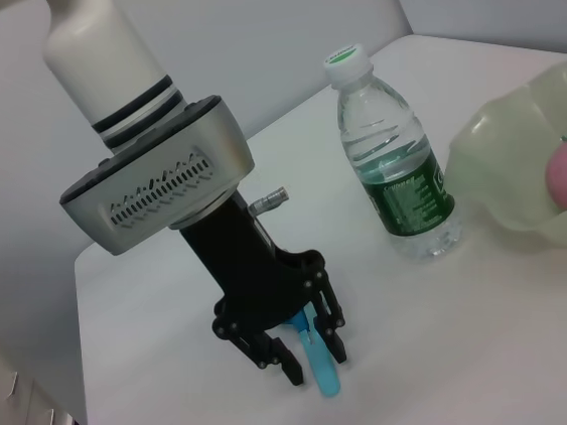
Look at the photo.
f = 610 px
Quick check: how far is the cap at pixel (348, 62) from the bottle at pixel (389, 153) in cm? Tell me briefly.
Estimated: 7.3 centimeters.
Before I do anything, I need to know how wide the cap at pixel (348, 62) is. (Unit: cm) Tell me briefly.
Best guess: 3.0 centimeters.
How long is the bottle at pixel (389, 153), as best you can tell in cm? Tell me briefly.
17.8 centimeters or so.
To grasp the bottle at pixel (389, 153), what opening width is needed in cm? Answer in a sentence.
I'd say 5.8 centimeters.
